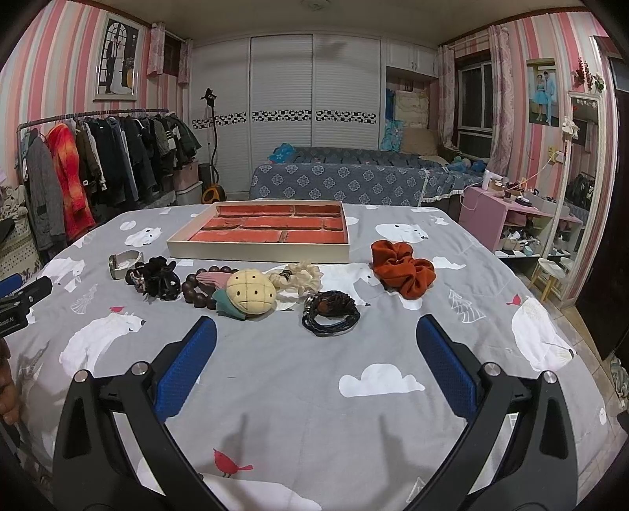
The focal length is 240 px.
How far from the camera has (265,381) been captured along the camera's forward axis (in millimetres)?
197

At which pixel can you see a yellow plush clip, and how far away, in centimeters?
[250,295], 26.4 centimeters

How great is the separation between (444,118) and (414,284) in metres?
3.559

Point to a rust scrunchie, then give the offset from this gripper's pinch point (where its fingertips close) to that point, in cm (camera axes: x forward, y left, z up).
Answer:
(405, 267), offset (18.3, -12.2, 1.3)

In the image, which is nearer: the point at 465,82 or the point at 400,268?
the point at 400,268

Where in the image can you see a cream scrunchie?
[299,275]

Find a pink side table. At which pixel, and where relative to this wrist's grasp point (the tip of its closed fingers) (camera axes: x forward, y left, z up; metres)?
[507,220], offset (1.236, -1.429, 0.254)

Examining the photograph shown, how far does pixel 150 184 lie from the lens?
1.673m

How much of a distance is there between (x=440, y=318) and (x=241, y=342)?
23.5 centimetres

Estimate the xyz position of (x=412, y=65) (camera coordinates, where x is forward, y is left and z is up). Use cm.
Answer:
(268.4, -151.4, 283.5)

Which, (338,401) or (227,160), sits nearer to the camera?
(338,401)

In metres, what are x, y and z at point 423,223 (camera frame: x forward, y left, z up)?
(0.540, -0.264, 0.065)

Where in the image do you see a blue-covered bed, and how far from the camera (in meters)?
(354,177), 1.635 meters

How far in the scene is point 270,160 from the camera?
2630 mm

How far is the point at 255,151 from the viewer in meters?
3.390

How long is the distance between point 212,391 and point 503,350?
0.308 meters

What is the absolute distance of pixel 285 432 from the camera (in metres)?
0.152

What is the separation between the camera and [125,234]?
1.630 feet

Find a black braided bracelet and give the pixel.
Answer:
(330, 313)

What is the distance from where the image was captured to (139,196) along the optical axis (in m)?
1.669

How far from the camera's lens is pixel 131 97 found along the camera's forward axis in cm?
169.4

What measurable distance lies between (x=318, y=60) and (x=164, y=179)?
266.3 cm

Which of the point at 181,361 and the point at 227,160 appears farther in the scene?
the point at 227,160
